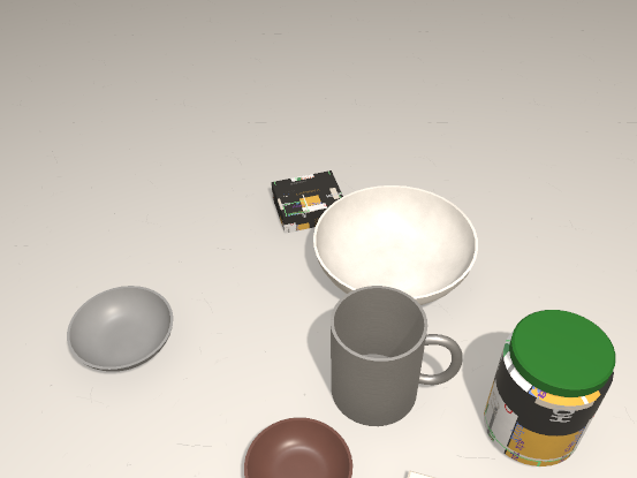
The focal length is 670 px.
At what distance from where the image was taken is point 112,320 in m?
0.743

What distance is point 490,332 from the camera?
0.729 meters

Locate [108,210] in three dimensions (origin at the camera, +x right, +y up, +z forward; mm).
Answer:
(-279, 38, 886)

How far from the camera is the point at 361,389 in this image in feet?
1.999

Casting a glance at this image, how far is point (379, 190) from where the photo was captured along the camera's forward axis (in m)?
0.826

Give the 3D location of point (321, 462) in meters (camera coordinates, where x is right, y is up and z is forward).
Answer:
(0.003, -0.209, 0.618)

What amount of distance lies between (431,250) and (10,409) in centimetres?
49.9

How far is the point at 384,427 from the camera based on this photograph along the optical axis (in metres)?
0.648

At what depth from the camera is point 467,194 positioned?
89.2 cm

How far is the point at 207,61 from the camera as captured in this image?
115.0 centimetres

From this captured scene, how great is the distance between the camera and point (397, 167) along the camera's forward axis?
934mm

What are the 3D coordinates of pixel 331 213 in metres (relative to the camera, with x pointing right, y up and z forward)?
(0.015, 0.030, 0.803)

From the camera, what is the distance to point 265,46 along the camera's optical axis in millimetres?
1180

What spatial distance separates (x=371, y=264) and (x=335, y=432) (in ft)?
0.784
